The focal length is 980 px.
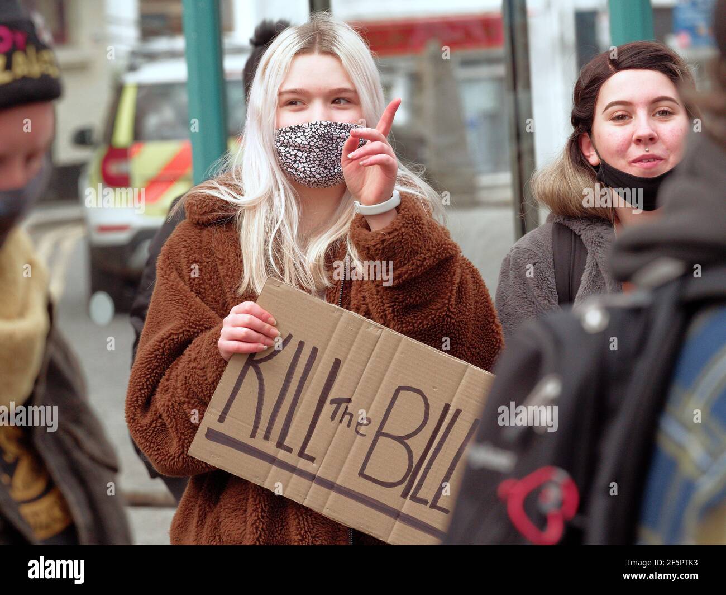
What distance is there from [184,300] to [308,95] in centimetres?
55

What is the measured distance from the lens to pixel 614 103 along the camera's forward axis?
2.46 meters

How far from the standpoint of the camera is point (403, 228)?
2031 mm

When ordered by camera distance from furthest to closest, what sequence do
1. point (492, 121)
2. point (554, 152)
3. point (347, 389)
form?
point (492, 121)
point (554, 152)
point (347, 389)

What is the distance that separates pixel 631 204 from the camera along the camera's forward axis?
242 cm

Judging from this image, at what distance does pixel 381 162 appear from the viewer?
2051 millimetres

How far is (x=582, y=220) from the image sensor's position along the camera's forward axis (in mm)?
2533

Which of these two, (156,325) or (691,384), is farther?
(156,325)

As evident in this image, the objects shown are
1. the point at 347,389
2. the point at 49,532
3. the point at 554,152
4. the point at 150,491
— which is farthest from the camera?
the point at 150,491

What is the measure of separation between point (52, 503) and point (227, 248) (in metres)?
0.93

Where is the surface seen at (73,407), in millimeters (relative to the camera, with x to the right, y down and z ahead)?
(-403, 153, 1369)

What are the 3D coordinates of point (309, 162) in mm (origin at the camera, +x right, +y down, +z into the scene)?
(-118, -299, 2180)

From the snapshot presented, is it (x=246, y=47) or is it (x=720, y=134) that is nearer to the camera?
(x=720, y=134)

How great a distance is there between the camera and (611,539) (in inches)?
38.5

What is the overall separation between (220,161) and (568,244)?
39.0 inches

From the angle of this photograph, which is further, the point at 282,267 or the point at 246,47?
the point at 246,47

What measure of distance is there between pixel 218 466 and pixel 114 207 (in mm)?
5802

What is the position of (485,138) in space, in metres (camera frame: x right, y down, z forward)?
(0.87, -1.13, 7.01)

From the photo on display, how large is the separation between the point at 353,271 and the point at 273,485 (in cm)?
49

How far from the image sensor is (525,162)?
14.3 ft

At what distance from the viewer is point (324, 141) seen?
2.19 metres

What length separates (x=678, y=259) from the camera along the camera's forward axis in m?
0.97

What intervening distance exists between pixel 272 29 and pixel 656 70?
1335 mm
